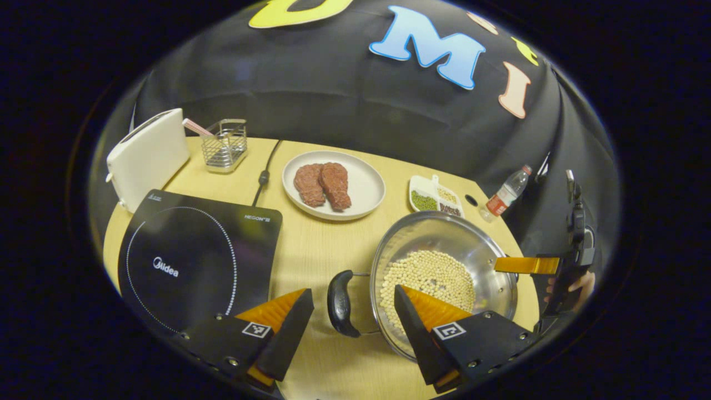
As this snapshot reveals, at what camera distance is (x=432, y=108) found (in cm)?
45.4

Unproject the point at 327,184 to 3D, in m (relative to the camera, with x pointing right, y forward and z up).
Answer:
(-0.053, 0.330, 0.041)

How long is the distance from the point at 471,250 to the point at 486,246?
0.033m

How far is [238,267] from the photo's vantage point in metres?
0.152

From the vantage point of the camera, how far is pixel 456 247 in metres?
0.291

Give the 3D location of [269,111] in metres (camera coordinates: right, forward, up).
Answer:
(-0.257, 0.416, 0.310)

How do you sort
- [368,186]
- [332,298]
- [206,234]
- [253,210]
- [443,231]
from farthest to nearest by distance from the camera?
[368,186], [443,231], [253,210], [206,234], [332,298]

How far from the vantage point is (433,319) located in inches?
3.26

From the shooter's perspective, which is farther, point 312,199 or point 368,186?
point 368,186

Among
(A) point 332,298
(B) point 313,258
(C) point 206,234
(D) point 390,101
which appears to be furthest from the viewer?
(D) point 390,101

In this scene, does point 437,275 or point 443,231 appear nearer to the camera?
point 437,275

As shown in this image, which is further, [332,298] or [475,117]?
[475,117]

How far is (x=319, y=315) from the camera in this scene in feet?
0.586

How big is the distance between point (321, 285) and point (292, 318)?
129 millimetres

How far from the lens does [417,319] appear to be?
0.284 ft

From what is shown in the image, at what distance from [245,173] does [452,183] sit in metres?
0.635

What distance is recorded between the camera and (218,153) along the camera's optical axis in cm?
29.7

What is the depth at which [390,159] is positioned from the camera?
0.544 meters

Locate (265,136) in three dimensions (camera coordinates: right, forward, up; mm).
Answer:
(-286, 478, 244)

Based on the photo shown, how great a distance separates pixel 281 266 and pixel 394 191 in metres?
0.308

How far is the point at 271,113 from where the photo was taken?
423mm

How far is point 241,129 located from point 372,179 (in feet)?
1.101

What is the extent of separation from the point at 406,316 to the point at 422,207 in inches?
12.46
